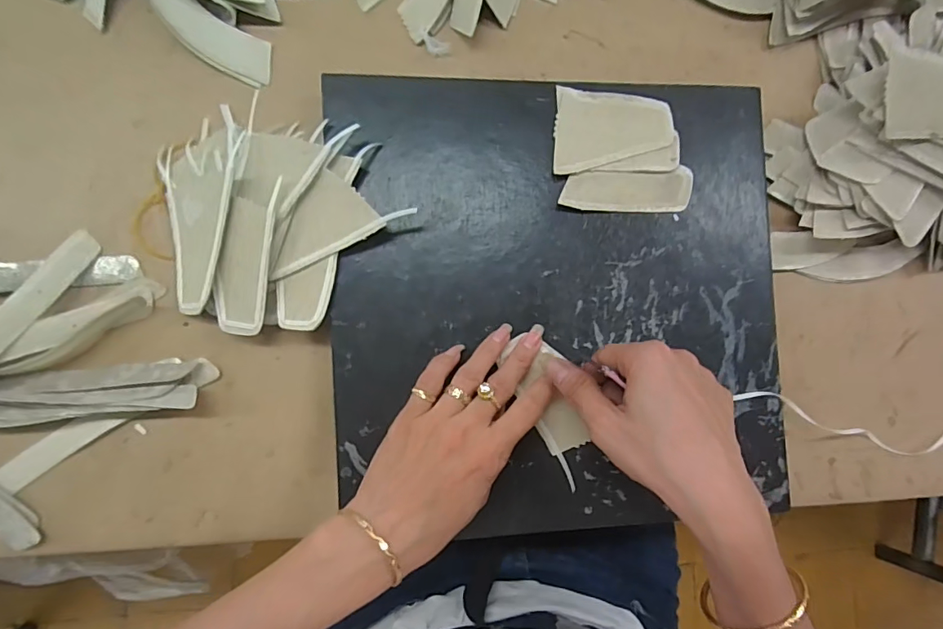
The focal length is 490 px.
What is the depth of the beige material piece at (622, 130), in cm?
33.6
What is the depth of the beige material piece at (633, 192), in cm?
33.6
